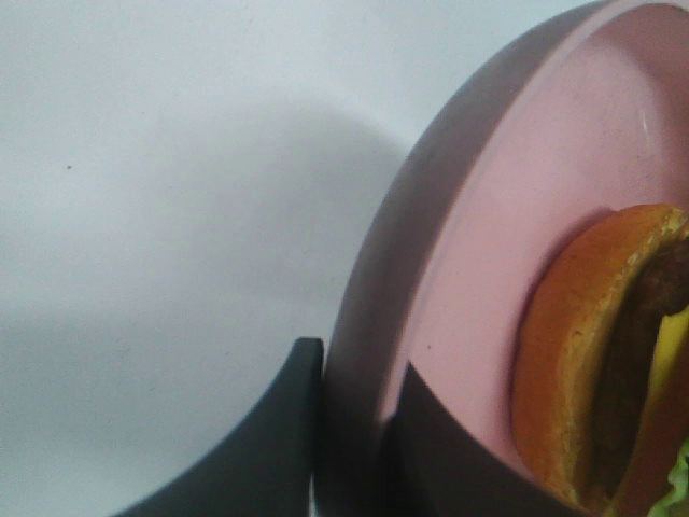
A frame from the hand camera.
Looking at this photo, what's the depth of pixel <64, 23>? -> 18.5cm
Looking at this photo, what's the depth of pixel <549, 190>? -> 15.3cm
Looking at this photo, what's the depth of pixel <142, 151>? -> 21.3cm
